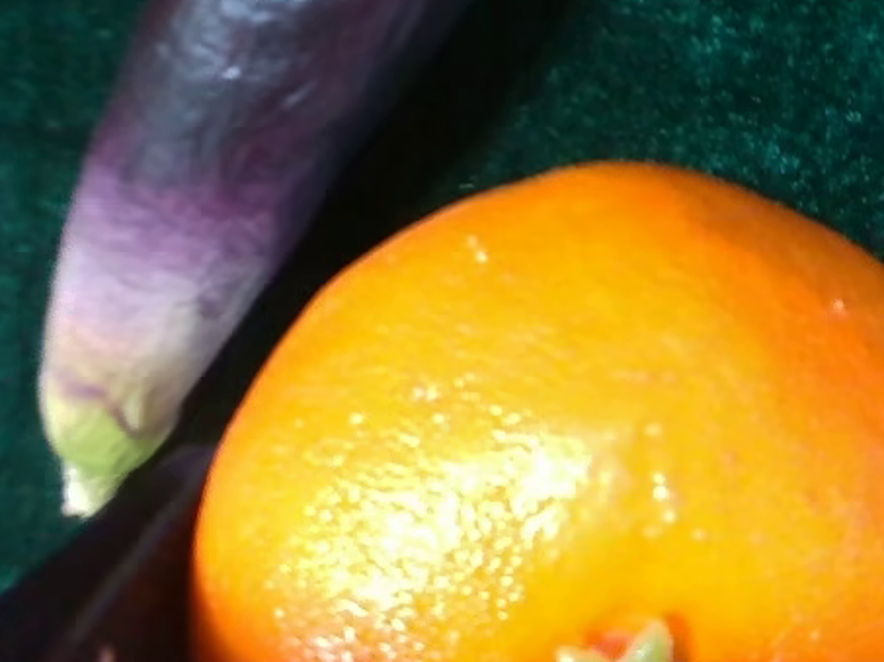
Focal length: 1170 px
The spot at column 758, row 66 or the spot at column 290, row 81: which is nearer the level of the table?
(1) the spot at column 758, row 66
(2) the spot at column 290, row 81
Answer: (1)
